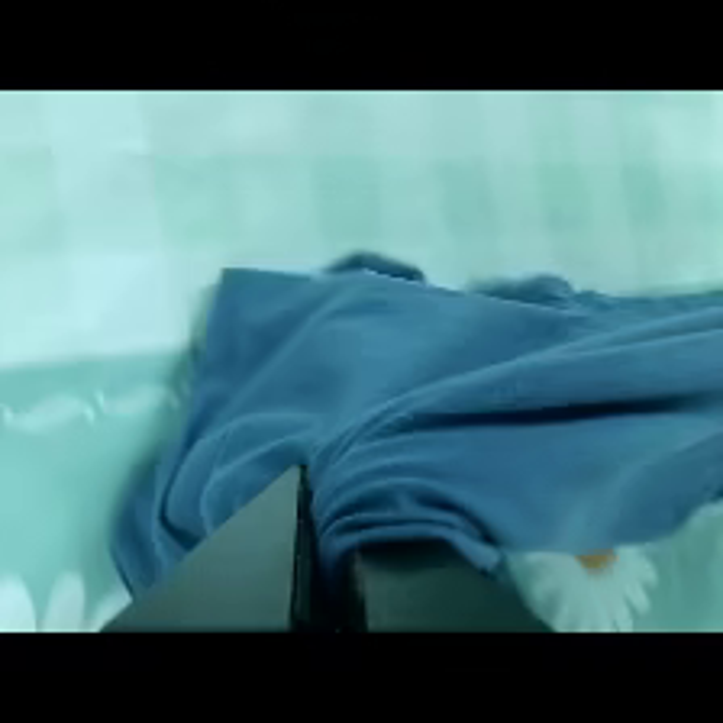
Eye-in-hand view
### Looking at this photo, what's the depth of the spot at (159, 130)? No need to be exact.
33 centimetres

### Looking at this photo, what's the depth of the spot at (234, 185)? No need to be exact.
34 centimetres

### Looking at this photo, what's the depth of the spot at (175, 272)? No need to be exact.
33 centimetres

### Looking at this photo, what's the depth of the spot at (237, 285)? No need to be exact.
34 centimetres

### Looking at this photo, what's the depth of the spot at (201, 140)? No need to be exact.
34 centimetres

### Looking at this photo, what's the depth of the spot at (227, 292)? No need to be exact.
33 centimetres

